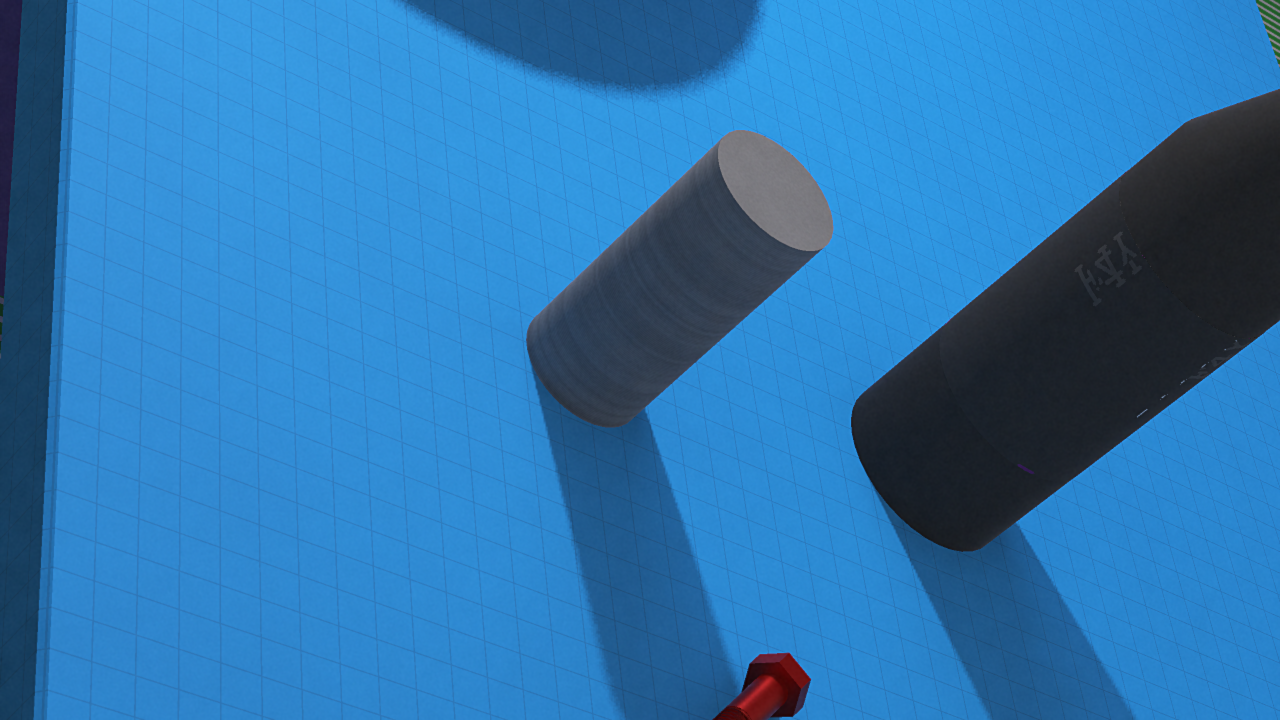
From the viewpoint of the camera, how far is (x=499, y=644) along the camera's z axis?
69.1 cm

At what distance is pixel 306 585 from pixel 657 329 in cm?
13.2

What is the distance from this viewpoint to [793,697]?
0.734 m

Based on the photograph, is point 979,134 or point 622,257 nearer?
point 622,257

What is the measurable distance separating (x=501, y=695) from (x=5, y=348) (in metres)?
0.147

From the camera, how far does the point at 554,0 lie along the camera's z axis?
882mm

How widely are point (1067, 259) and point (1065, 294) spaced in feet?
0.034

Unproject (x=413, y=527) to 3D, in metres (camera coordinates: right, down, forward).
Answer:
(-0.056, 0.042, 0.696)

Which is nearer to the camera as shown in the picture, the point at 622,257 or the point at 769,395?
the point at 622,257

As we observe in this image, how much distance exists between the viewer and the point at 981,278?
95.4cm

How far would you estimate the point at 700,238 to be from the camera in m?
0.725

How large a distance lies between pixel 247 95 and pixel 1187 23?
0.564 metres

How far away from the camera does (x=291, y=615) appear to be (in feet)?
2.136

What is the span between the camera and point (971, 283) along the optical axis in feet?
3.109

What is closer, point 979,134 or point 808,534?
point 808,534

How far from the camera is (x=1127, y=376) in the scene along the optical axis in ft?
2.594

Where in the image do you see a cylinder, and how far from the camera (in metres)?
(679,279), 0.732 metres

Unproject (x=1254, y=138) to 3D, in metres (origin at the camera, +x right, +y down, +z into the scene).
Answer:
(0.167, -0.060, 0.760)
